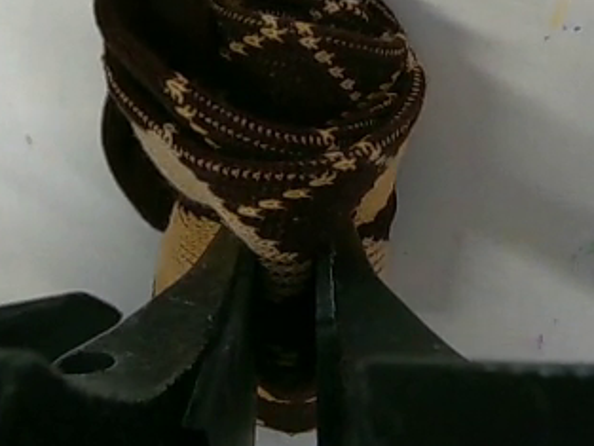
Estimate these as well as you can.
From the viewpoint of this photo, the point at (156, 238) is 8.8 inches away.
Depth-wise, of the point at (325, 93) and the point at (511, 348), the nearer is the point at (325, 93).
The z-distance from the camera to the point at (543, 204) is 6.1 inches.
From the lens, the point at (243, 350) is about 3.2 inches away.
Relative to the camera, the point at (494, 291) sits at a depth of 6.8 inches.
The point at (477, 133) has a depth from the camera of 6.2 inches.
